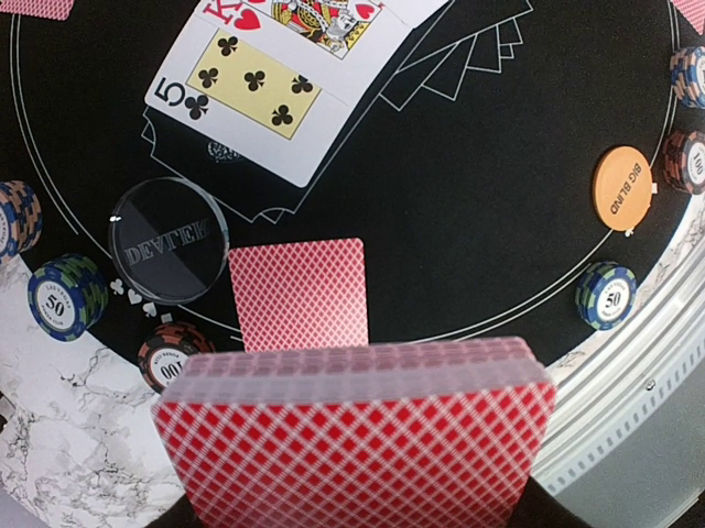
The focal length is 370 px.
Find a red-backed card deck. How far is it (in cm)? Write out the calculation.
Pixel: (300, 292)
Endpoints: (236, 300), (364, 291)
Span in pixels = √((364 - 236)² + (300 - 291)²) = 128 px
Physical span ≈ 6.3 cm
Depth = focal length · physical span / span in pixels = 370 · 6.3 / 128 = 18.2 cm
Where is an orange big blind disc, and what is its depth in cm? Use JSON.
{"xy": [622, 175], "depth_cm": 16.8}
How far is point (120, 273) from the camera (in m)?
0.15
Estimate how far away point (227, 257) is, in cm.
16.7
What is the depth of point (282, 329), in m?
0.18
